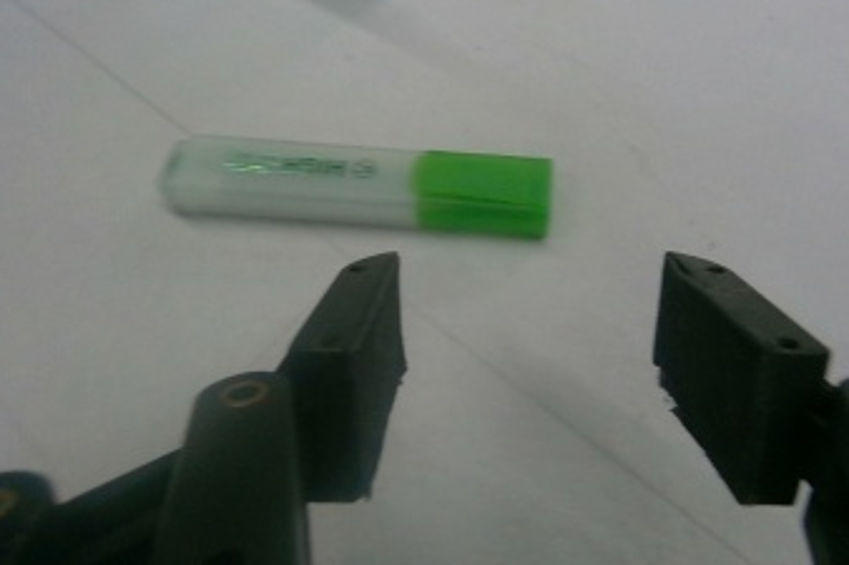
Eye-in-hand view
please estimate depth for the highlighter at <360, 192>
~16.2 centimetres
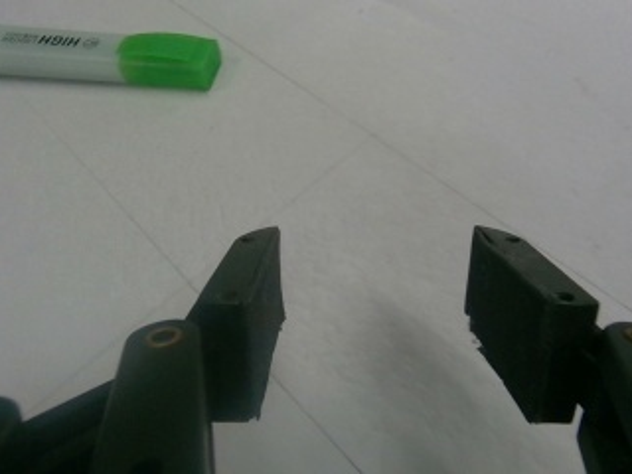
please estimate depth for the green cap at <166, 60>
~18.6 centimetres
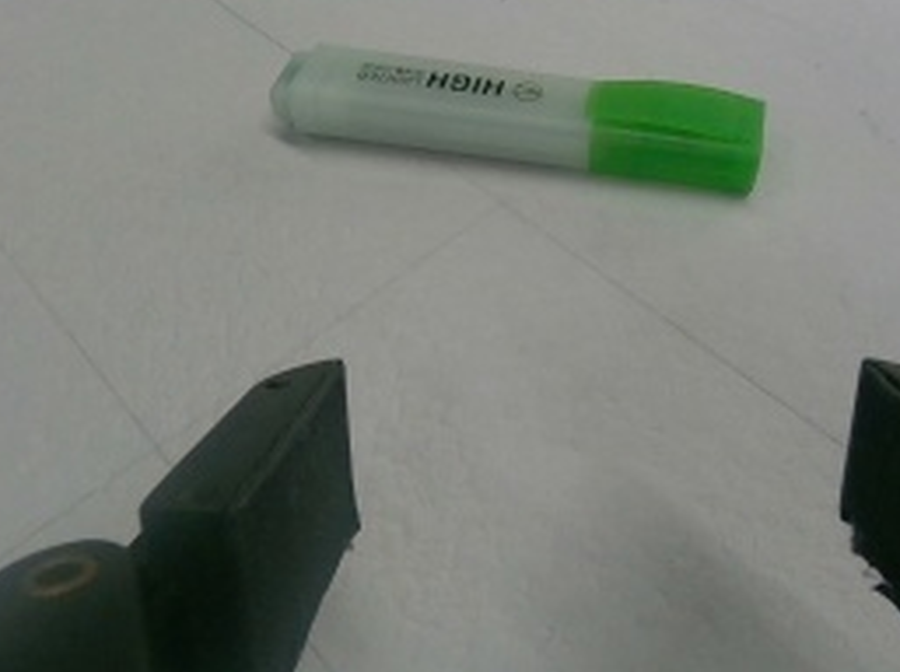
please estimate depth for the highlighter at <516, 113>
~18.1 centimetres
